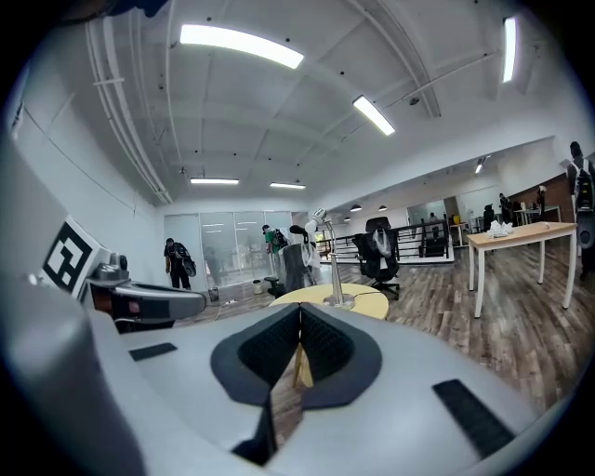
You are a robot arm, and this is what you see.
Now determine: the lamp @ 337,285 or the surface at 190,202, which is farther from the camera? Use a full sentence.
Of the lamp @ 337,285 and the surface at 190,202, the one sitting further away is the surface at 190,202.
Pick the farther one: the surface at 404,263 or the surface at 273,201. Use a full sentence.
Comparing how far the surface at 404,263 and the surface at 273,201 are from the camera, the farther is the surface at 273,201.
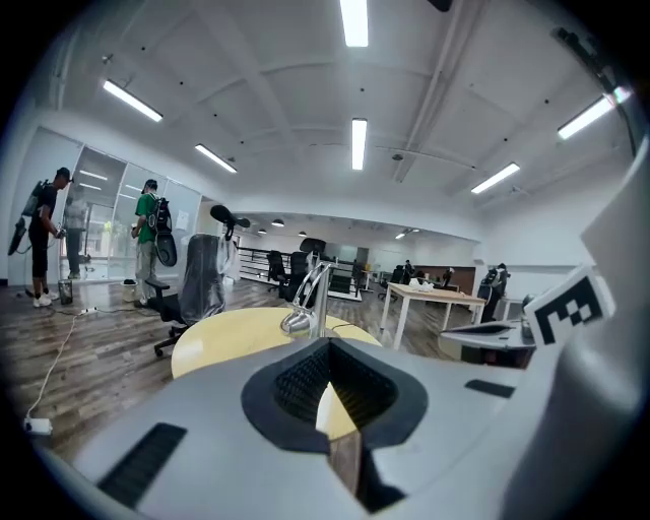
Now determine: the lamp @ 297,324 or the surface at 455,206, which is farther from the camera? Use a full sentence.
Of the lamp @ 297,324 and the surface at 455,206, the one sitting further away is the surface at 455,206.
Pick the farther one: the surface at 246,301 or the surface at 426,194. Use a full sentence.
Comparing how far the surface at 246,301 and the surface at 426,194 are from the camera, the farther is the surface at 426,194.
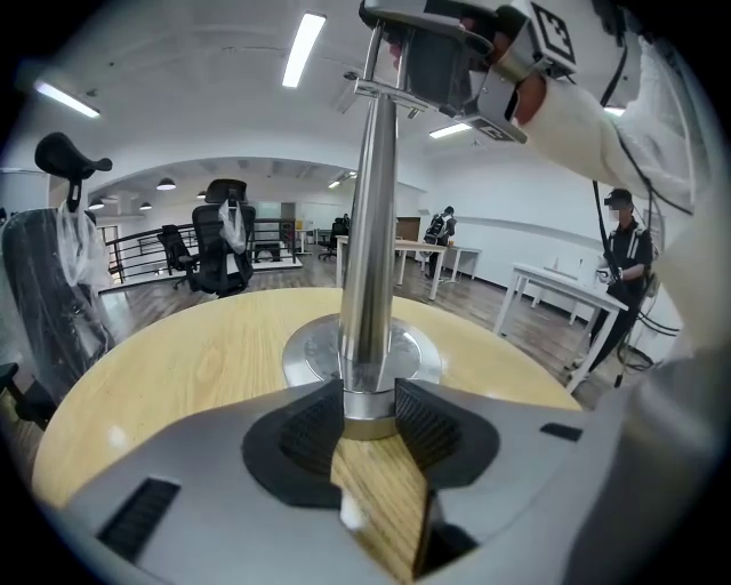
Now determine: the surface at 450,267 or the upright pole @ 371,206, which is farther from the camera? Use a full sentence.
Of the surface at 450,267 and the upright pole @ 371,206, the one sitting further away is the surface at 450,267.
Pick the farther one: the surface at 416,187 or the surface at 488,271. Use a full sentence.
Comparing how far the surface at 416,187 and the surface at 488,271 are from the camera, the farther is the surface at 416,187.
